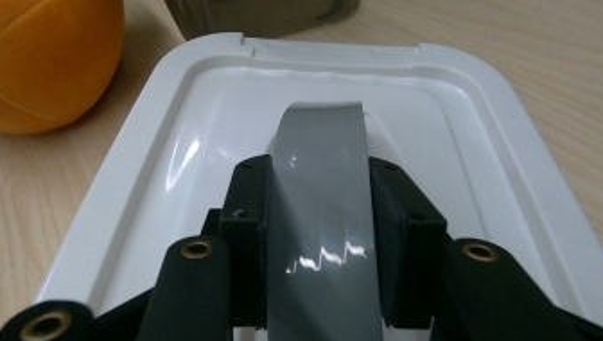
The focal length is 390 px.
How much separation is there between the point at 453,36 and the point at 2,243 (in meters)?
0.275

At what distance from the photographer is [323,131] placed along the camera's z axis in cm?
10.0

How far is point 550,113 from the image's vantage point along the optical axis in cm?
19.6

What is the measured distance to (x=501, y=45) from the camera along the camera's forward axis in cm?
23.1

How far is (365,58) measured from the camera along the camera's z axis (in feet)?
0.649

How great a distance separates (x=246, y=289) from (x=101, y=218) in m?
0.074

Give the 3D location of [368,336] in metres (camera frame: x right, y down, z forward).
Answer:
(0.012, 0.031, 0.074)

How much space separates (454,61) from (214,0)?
5.50 inches

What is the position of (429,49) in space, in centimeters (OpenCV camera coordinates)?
(6.6, -6.3, 20.4)

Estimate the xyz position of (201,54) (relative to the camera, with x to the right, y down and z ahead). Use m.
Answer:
(-0.050, -0.058, 0.190)

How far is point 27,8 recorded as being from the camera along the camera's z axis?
16.8 cm

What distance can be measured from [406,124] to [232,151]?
0.079 meters

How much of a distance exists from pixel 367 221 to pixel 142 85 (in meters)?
0.215

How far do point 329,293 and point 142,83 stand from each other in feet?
0.728

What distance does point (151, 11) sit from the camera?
0.309 meters

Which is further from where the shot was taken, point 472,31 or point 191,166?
point 472,31

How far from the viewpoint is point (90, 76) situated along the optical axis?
20.5 centimetres

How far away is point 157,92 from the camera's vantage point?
17.5 cm

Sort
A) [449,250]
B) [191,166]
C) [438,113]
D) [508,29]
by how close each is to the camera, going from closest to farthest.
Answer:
[449,250]
[191,166]
[438,113]
[508,29]

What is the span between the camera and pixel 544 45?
227mm

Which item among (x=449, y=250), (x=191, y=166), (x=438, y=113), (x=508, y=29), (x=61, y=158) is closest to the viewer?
(x=449, y=250)

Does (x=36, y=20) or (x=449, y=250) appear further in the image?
(x=36, y=20)

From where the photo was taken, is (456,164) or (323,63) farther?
(323,63)
